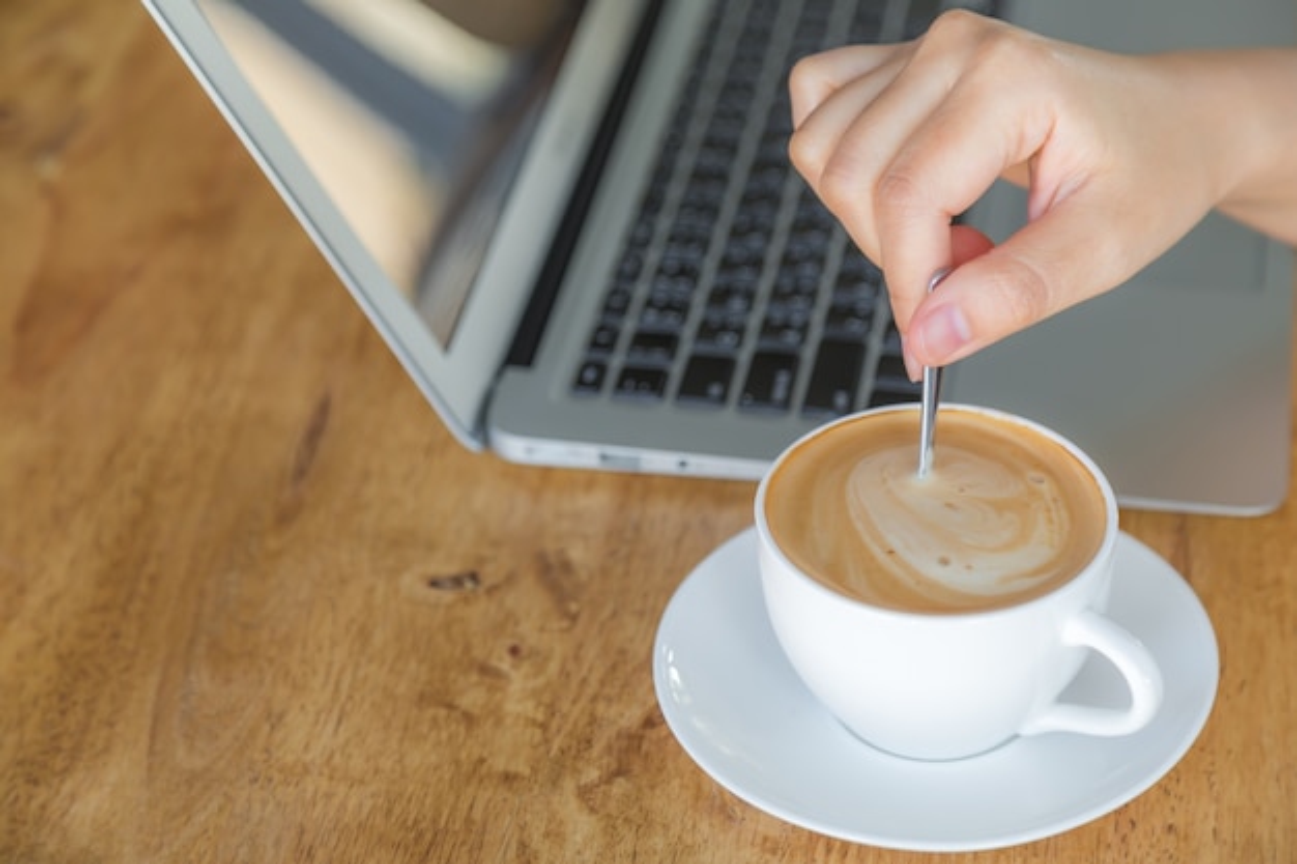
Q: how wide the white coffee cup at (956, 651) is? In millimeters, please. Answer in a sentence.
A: The span of the white coffee cup at (956, 651) from edge to edge is 93 mm.
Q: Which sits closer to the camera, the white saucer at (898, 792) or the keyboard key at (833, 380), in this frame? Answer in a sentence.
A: Of the two, the white saucer at (898, 792) and the keyboard key at (833, 380), the one nearest the camera is the white saucer.
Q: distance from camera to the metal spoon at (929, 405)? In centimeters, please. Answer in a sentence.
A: The metal spoon at (929, 405) is at a depth of 70.5 cm.
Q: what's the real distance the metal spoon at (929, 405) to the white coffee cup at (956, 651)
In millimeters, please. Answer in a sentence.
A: distance from the metal spoon at (929, 405) to the white coffee cup at (956, 651) is roughly 79 mm
